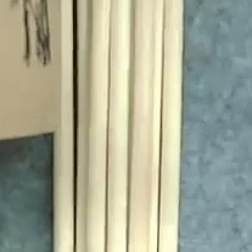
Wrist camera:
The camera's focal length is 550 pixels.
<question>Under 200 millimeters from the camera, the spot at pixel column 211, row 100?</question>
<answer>Yes</answer>
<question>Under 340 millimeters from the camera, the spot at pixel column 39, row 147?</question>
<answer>Yes</answer>
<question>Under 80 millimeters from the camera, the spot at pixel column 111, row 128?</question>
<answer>No</answer>
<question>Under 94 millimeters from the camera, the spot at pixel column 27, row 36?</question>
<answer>No</answer>
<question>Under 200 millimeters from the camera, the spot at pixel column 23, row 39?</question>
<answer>Yes</answer>
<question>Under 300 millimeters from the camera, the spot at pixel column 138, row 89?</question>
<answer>Yes</answer>
